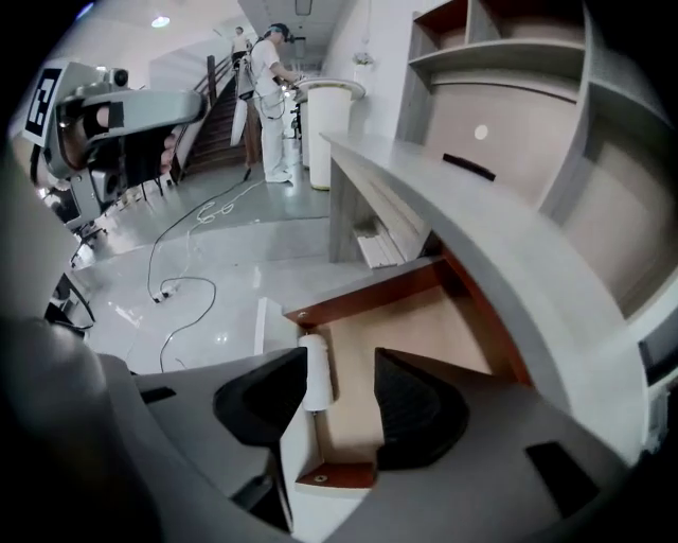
Would you say the spot at pixel (x=361, y=313) or the spot at pixel (x=237, y=348) is farther from the camera?
The spot at pixel (x=237, y=348)
Compare the depth of the spot at pixel (x=217, y=355) and the spot at pixel (x=438, y=250). Which is farther?
The spot at pixel (x=217, y=355)
Find a grey desktop. Give the pixel, then the depth in meters.
(x=476, y=228), 0.06m
Checking: how far is the desk drawer at (x=366, y=288) from my camera right now? A rough figure will do.
0.16m
